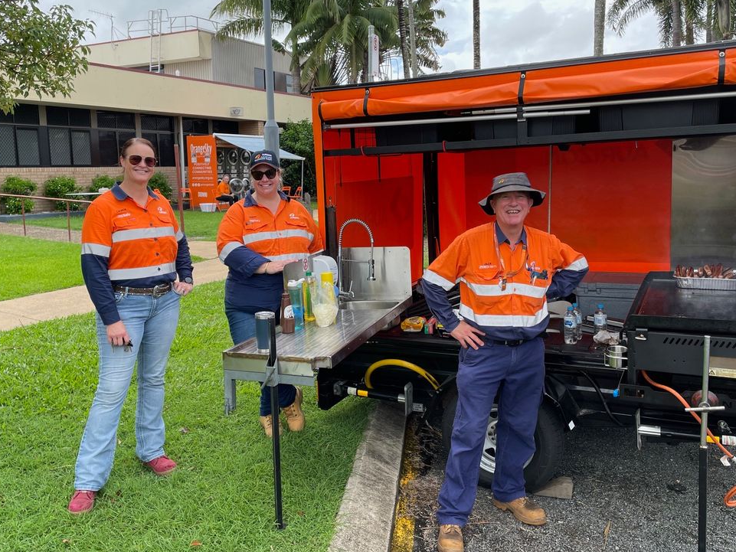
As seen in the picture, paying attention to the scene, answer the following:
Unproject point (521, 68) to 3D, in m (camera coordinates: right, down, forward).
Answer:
(0.89, -1.20, 4.04)

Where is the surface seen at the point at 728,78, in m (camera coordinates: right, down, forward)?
(1.77, -0.97, 3.46)

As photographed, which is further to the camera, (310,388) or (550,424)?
(310,388)

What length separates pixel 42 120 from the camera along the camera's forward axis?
2129 cm

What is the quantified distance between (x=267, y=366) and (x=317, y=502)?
2.90 ft

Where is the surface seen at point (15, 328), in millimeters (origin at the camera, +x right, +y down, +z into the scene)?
(-3788, 568, 7304)

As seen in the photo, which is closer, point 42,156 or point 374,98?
point 374,98

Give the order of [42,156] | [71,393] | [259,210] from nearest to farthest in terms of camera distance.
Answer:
1. [259,210]
2. [71,393]
3. [42,156]

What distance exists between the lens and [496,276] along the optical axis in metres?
3.47

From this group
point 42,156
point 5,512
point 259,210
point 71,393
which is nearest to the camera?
point 5,512

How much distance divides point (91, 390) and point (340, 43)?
25.7m

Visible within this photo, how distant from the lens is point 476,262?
3.47m

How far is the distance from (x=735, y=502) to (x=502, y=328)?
122 cm

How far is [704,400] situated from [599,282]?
2.78 m

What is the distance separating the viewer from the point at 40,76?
503 cm

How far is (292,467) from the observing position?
419 cm

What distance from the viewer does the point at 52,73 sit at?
555 cm

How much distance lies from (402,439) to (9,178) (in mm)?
19003

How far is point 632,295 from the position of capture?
5.67 metres

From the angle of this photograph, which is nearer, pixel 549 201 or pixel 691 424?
pixel 691 424

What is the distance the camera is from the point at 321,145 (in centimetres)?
470

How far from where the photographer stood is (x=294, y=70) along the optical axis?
31453 millimetres

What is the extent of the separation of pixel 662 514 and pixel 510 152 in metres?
3.22
